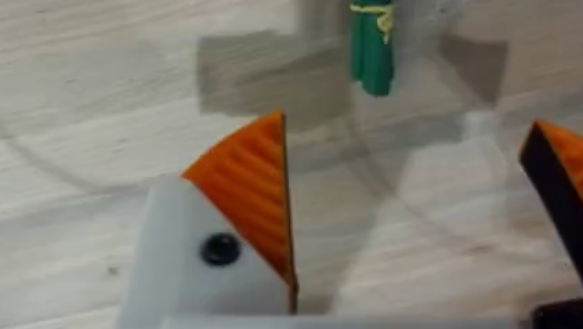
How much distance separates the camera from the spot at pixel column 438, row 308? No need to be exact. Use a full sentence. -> The estimated depth of the spot at pixel column 438, row 308 from the camera is 34 cm.
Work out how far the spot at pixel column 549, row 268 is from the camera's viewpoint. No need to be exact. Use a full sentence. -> Along the camera's viewing axis, the spot at pixel column 549, row 268 is 34 cm out.
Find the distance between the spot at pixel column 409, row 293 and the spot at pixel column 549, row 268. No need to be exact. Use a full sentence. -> The distance separating the spot at pixel column 409, row 293 and the spot at pixel column 549, row 268 is roughly 9 cm.
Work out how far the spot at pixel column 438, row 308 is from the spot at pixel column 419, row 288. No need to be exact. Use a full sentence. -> The segment joining the spot at pixel column 438, row 308 and the spot at pixel column 419, row 288 has a length of 2 cm.
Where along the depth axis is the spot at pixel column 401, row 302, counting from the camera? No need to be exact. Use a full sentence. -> The spot at pixel column 401, row 302 lies at roughly 34 cm from the camera.
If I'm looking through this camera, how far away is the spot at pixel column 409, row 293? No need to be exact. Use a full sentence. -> Judging by eye, the spot at pixel column 409, row 293 is 34 cm from the camera.
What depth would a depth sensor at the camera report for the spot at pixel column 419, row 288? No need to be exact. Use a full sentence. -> Along the camera's viewing axis, the spot at pixel column 419, row 288 is 33 cm out.
